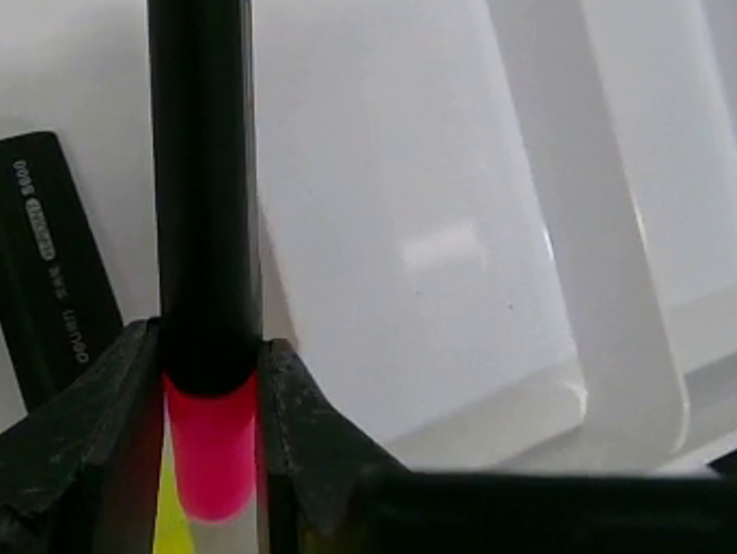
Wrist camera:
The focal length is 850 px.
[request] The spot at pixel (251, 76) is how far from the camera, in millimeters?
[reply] ~120 millimeters
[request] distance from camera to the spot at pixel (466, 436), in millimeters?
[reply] ~250 millimeters
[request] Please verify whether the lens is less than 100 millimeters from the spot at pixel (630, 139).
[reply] no
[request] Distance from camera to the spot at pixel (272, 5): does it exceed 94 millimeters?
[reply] yes
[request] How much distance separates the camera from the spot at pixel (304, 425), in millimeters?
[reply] ~99 millimeters
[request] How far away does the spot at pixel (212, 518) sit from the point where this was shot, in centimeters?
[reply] ~14.6 centimeters
